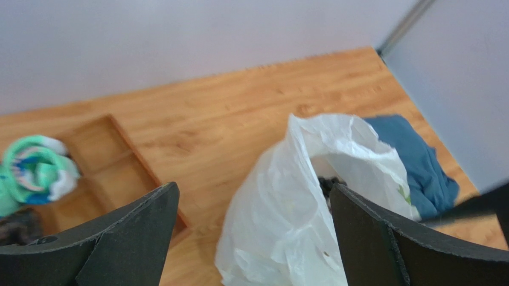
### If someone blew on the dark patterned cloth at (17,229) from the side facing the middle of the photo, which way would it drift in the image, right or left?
left

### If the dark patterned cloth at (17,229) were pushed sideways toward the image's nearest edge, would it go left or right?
left

